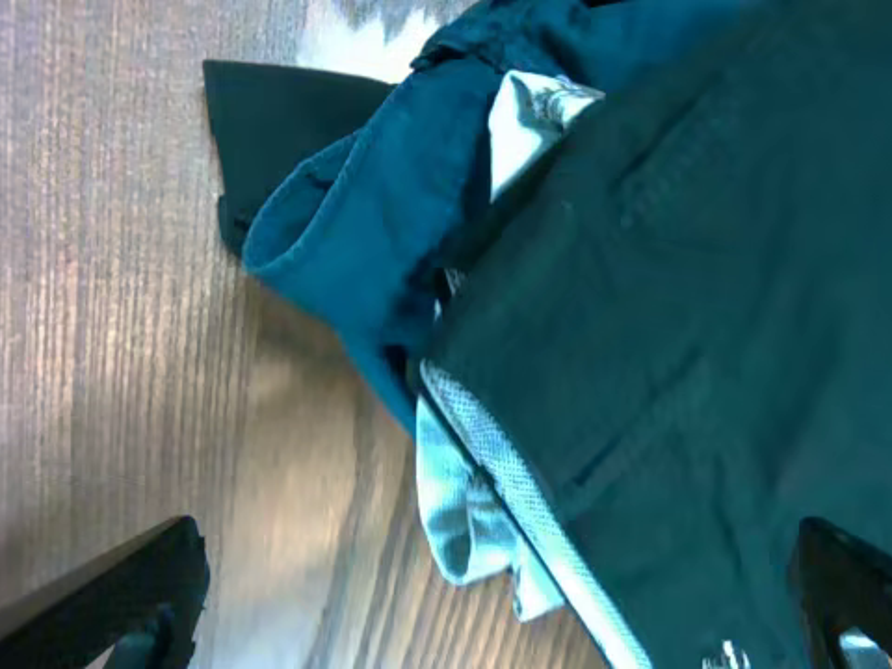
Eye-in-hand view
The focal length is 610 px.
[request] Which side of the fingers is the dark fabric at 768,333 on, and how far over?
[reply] 3.2 inches to the right
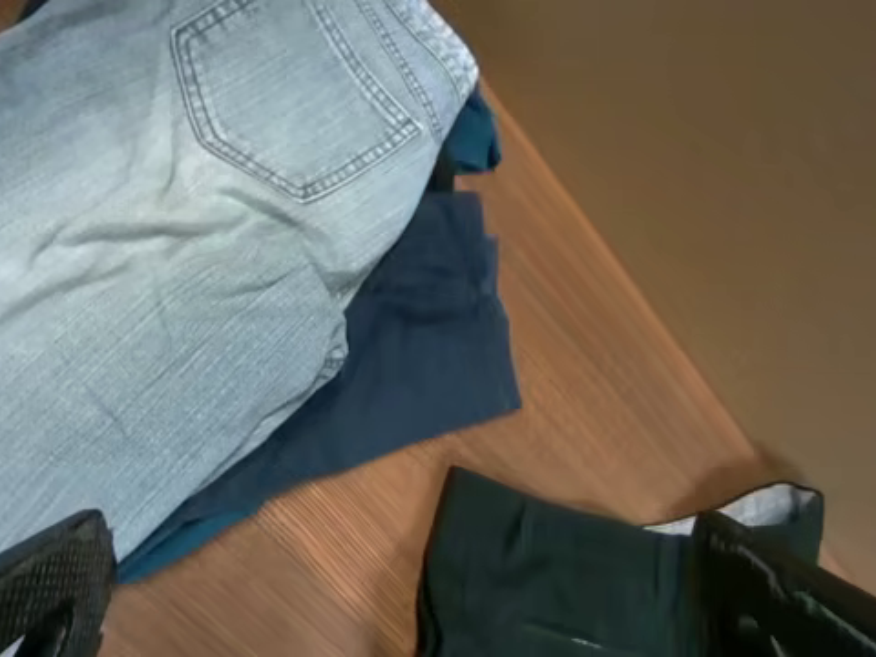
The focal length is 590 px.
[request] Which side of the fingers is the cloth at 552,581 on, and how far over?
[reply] 4.3 inches to the right
